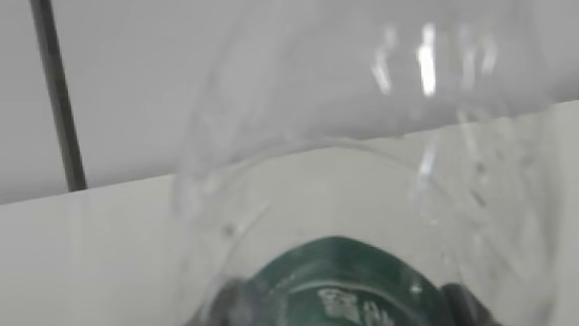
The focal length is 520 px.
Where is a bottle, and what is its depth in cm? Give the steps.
Location: (365, 204)
Edge pixels: (174, 186), (554, 186)
Span in the image = 554 - 174 = 380 px
Physical span ~ 21.1 cm
Distance from the camera = focal length * physical span / span in the image = 520 * 21.1 / 380 = 28.9 cm
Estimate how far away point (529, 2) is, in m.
0.365
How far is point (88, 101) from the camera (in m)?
0.253
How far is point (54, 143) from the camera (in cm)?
25.5
